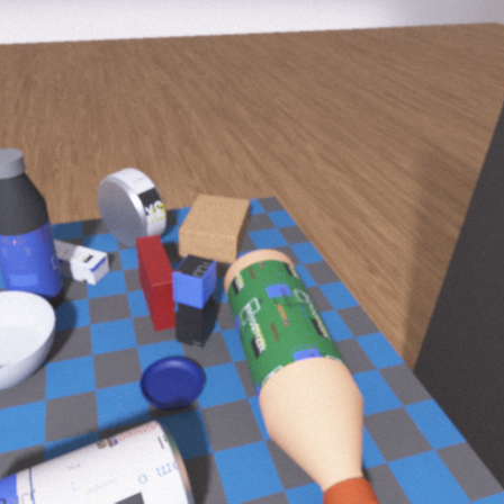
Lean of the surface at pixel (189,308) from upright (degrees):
0
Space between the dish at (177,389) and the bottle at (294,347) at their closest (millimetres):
37
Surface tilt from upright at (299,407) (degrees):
48
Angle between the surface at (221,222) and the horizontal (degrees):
0
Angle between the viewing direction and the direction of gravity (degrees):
55
